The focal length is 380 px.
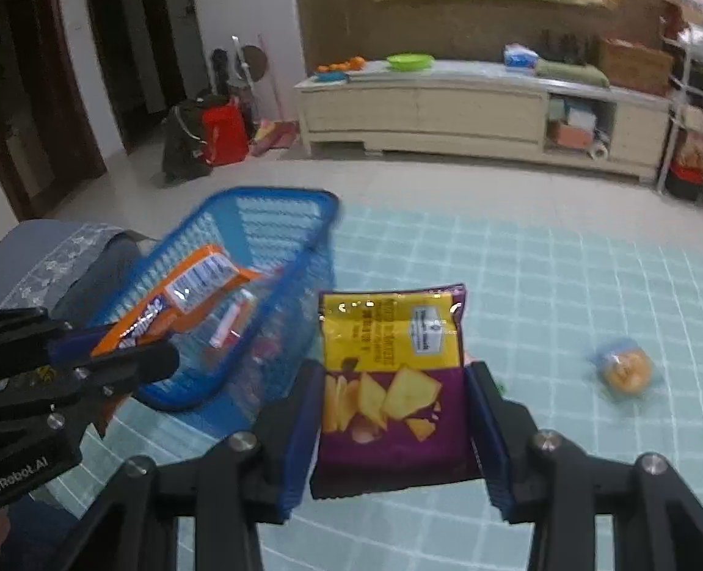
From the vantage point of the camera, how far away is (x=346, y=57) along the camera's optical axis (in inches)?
61.03

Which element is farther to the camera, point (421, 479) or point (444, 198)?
point (444, 198)

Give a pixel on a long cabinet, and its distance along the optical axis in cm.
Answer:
(484, 115), 125.5 cm

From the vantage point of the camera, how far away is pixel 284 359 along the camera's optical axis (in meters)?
0.302

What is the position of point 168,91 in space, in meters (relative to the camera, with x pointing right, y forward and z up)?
(-1.608, 2.612, 1.608)

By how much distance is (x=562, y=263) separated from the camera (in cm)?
38.6

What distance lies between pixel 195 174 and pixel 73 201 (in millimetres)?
1076

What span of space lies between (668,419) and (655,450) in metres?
0.037

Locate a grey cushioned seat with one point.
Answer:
(67,249)

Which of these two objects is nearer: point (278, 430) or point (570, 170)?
point (278, 430)

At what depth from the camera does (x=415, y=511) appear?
22.9cm

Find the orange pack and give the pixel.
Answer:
[178, 298]

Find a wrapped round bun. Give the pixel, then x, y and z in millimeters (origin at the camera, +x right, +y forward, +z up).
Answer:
(626,371), at (232, 253, -77)

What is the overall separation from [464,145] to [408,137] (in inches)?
8.99

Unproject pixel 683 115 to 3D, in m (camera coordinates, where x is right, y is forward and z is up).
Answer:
(1.232, 0.885, 0.643)

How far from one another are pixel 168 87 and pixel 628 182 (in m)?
3.286

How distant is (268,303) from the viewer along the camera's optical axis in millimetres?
251

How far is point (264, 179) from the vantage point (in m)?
1.535

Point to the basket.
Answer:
[294,249]

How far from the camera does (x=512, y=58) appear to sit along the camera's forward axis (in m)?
1.140

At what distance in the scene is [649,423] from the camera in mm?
231

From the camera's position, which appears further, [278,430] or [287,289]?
[287,289]
